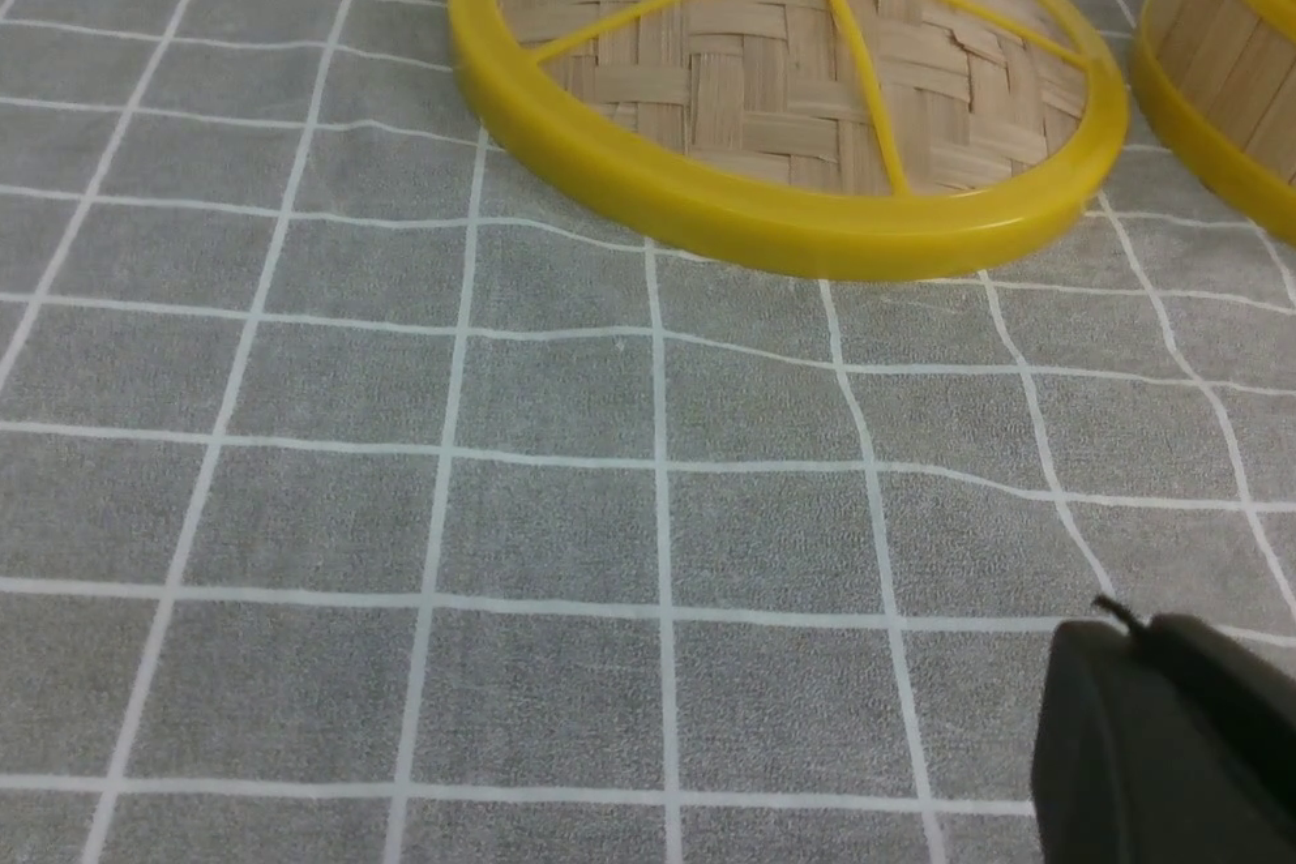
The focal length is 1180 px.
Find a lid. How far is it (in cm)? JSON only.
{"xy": [786, 95], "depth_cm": 33.4}
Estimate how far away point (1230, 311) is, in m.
0.338
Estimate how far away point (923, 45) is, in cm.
35.5
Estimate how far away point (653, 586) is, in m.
0.240
